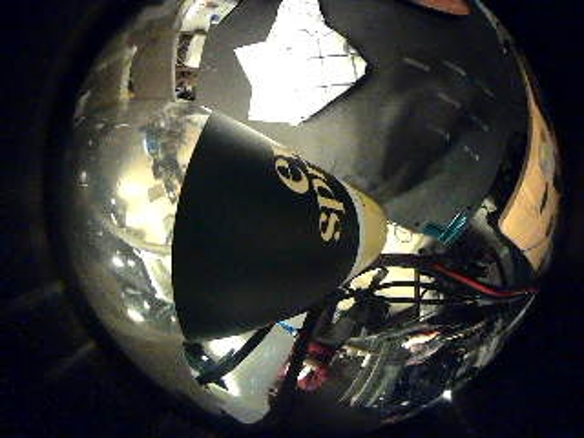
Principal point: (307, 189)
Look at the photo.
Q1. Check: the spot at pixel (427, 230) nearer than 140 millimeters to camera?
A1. No

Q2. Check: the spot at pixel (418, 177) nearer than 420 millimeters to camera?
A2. Yes

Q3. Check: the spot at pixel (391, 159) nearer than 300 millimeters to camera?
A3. Yes

